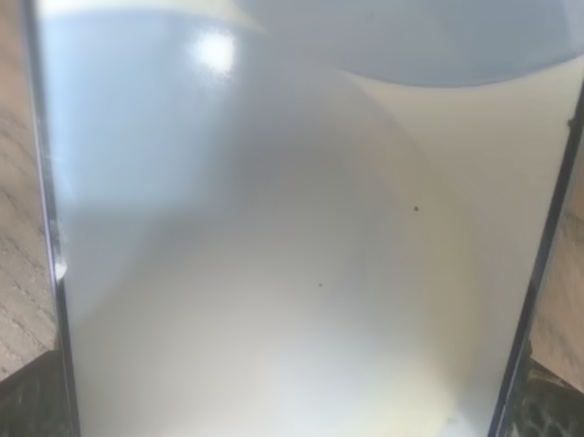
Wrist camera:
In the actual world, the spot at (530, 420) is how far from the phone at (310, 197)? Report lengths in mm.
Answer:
Roughly 51 millimeters
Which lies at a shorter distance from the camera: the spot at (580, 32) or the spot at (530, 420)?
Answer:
The spot at (580, 32)
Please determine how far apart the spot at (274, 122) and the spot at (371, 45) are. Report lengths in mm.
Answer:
Roughly 16 millimeters
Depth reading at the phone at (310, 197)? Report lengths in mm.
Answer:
Roughly 73 millimeters
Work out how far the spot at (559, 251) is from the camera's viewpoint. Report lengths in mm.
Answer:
Roughly 89 millimeters
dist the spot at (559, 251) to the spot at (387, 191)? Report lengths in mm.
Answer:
Roughly 38 millimeters
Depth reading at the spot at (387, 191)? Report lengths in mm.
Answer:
Roughly 73 millimeters
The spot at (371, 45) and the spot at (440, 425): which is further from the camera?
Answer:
The spot at (440, 425)
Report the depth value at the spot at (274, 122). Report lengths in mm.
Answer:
Roughly 69 millimeters
